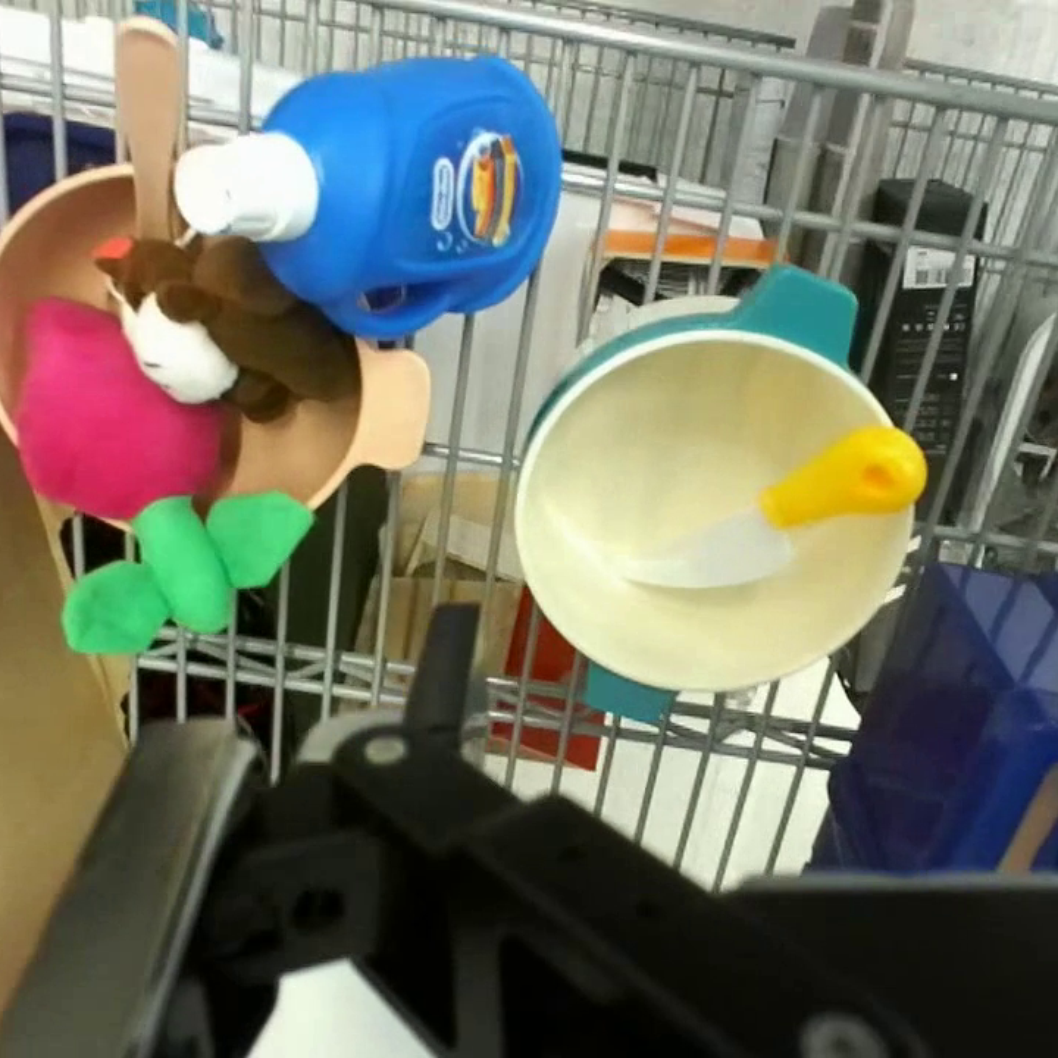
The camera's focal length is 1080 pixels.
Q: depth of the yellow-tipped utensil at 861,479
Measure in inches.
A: 12.4
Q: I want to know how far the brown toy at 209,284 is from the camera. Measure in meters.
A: 0.299
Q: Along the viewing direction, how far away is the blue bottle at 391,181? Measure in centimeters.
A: 26.7
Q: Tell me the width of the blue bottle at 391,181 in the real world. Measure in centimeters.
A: 7.2
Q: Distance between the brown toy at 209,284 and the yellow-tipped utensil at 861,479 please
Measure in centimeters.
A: 19.3
